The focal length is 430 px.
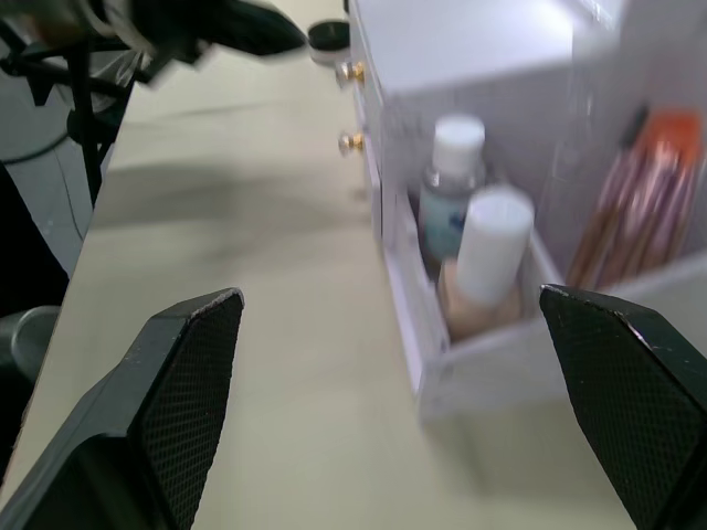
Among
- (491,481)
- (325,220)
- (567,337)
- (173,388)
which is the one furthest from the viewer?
(325,220)

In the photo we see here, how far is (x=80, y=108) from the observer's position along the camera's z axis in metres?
0.908

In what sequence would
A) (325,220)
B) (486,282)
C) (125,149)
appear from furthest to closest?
(125,149) → (325,220) → (486,282)

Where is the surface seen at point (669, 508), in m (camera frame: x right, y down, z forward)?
(0.047, 0.037, 0.064)

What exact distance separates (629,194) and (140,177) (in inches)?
14.04

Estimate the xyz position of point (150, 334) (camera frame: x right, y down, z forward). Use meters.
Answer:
(-0.033, 0.012, 0.071)

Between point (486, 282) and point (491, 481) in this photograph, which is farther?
point (491, 481)

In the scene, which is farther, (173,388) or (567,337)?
(567,337)

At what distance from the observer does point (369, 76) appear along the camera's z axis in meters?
0.243

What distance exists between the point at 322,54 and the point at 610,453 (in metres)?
0.468

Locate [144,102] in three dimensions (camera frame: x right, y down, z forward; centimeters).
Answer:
(-21.7, -16.4, 44.4)

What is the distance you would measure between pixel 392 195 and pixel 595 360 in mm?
183

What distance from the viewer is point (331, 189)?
34.2 cm

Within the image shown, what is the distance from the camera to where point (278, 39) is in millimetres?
265

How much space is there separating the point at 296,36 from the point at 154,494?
26.9cm

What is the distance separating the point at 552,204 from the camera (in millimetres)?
234

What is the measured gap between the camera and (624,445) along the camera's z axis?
2.87 inches

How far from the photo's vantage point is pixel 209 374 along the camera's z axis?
0.256 feet

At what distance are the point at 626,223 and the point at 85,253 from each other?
1.156ft

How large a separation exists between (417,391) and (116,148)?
348mm

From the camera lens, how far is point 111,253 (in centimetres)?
31.6

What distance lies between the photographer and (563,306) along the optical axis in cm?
8.9

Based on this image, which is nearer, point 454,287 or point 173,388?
point 173,388
